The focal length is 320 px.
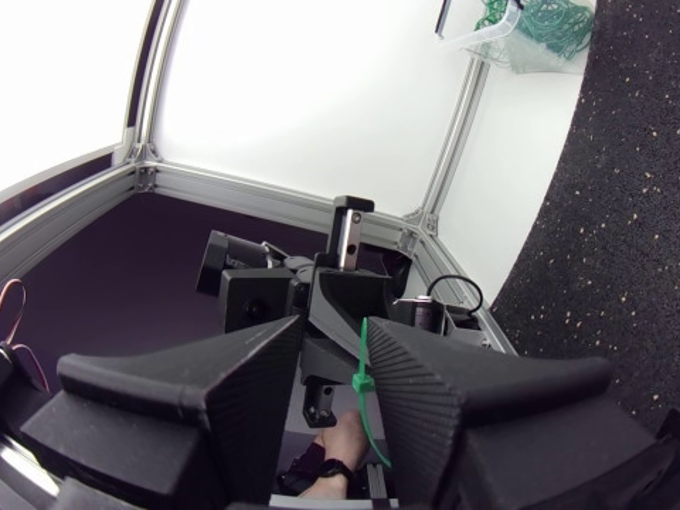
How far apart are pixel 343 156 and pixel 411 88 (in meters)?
0.236

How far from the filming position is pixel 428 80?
0.670 meters

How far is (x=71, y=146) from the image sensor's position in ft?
1.400

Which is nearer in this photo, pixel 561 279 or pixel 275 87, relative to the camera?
pixel 561 279

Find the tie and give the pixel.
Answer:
(363, 381)

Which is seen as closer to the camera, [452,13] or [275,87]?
[452,13]

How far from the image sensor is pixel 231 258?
267mm

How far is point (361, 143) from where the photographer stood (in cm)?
73.6

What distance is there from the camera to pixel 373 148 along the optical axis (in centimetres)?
74.2

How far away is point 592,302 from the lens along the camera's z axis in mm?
287

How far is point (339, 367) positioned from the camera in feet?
0.519

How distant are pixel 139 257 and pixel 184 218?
2.369 ft

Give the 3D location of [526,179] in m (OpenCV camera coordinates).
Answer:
(0.314, -0.124, 0.467)

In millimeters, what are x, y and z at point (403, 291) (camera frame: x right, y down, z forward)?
(179, 104, 903)

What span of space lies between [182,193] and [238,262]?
0.562 metres

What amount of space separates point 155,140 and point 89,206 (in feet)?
0.902

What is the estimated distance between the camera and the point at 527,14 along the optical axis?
0.945 feet

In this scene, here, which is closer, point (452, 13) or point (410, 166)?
point (452, 13)
